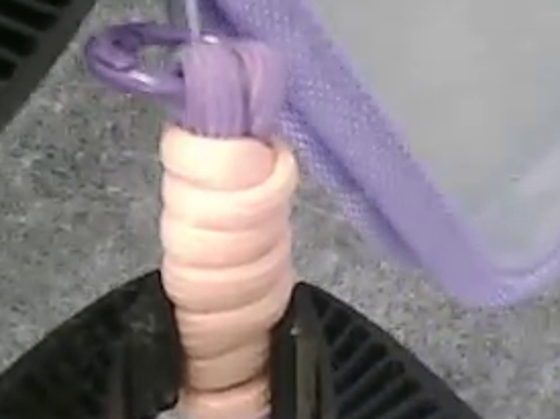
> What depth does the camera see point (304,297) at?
about 13.0 centimeters
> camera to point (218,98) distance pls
about 11.6 centimeters
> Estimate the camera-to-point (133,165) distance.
about 24.8 centimeters
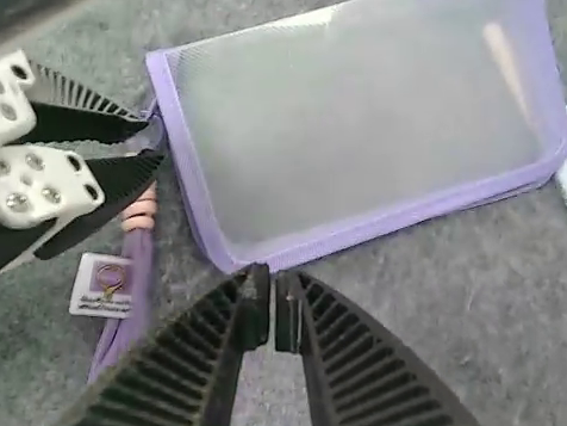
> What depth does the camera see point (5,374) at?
about 26.3 centimeters
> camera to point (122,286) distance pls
about 27.5 centimeters
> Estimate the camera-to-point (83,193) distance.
about 16.2 centimeters
